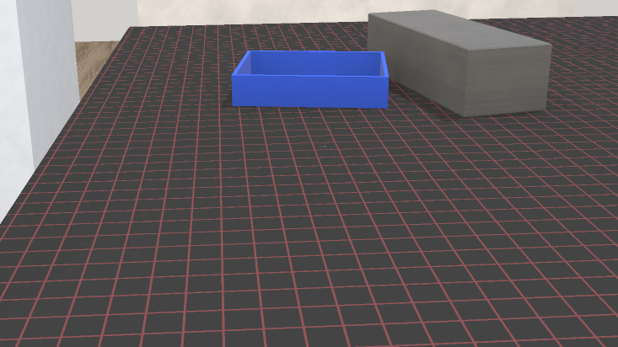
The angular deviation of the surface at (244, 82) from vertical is 0 deg.
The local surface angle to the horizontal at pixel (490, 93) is 90 deg.
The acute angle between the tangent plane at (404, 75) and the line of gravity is 0 deg.
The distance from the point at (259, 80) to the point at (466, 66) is 12.9 cm.
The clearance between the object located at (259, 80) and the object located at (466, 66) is 0.5 cm.
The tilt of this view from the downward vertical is 70 deg.
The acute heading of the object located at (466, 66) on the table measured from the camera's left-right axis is 72 deg.
